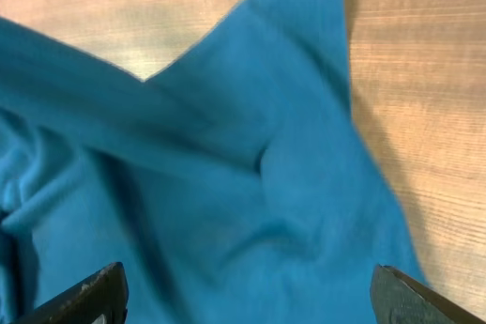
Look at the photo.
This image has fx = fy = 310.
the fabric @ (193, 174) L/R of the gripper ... left
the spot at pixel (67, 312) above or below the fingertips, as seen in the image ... below
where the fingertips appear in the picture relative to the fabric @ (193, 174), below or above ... below
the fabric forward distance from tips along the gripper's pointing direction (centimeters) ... 17.7
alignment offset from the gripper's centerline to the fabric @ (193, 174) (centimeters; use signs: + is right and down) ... [-5.8, 4.9]
